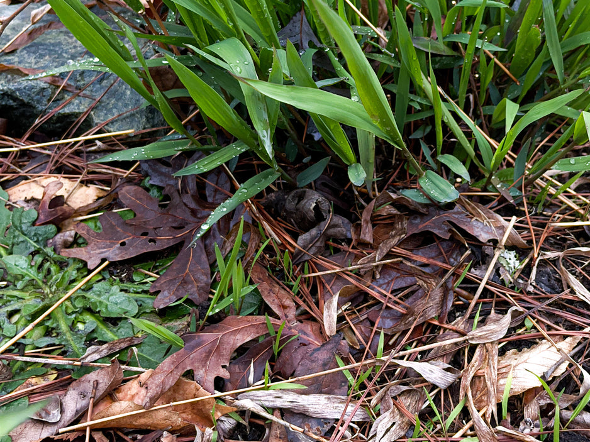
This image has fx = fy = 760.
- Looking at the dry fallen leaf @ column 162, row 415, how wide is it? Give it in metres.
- About 0.044 m.
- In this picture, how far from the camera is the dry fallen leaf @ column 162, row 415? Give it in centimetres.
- About 50.3 cm.
